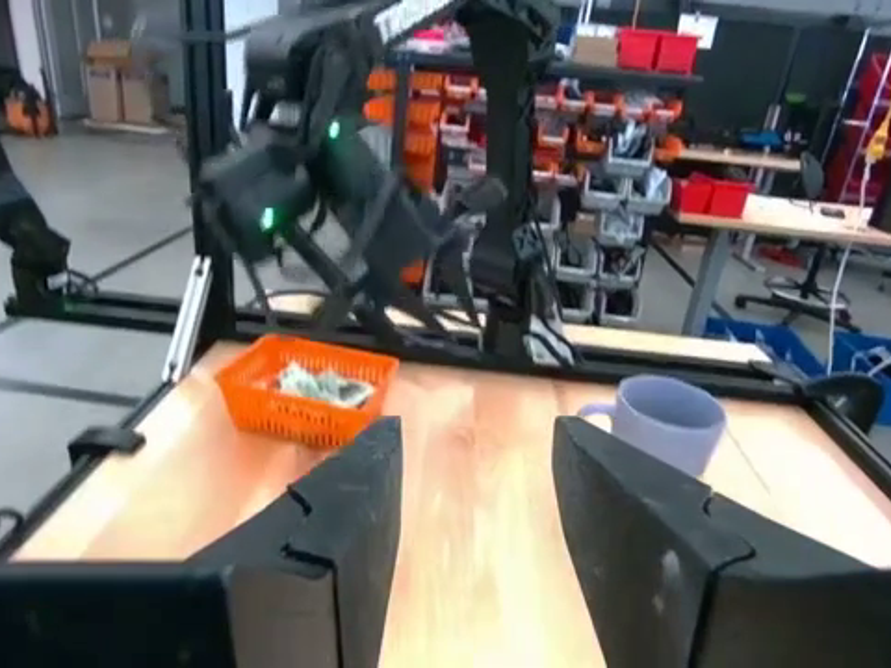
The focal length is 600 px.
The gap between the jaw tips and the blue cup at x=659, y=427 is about 40.5cm.
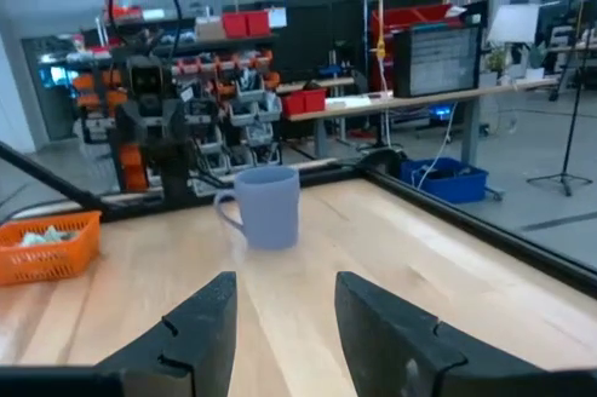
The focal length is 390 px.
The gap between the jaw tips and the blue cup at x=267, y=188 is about 38.4cm.
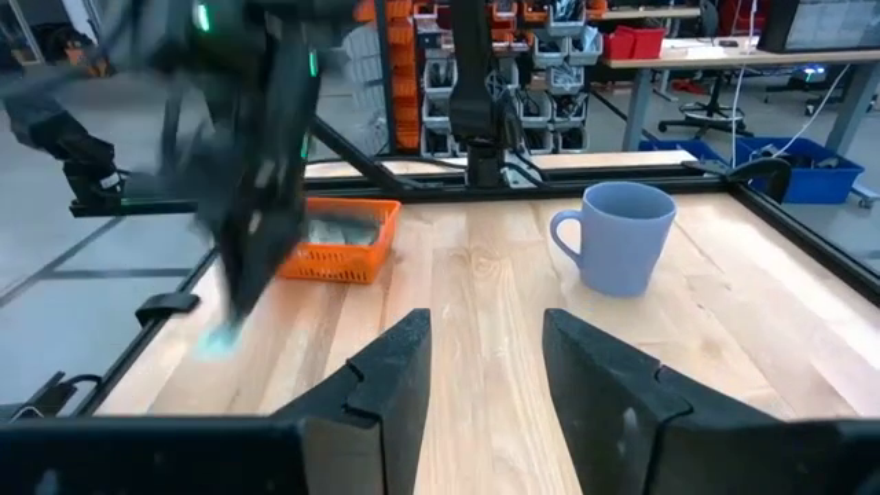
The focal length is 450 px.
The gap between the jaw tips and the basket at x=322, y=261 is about 40.9cm.
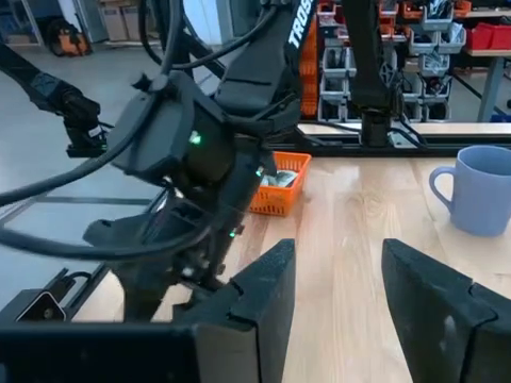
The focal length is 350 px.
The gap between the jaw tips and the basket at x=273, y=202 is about 39.4cm.
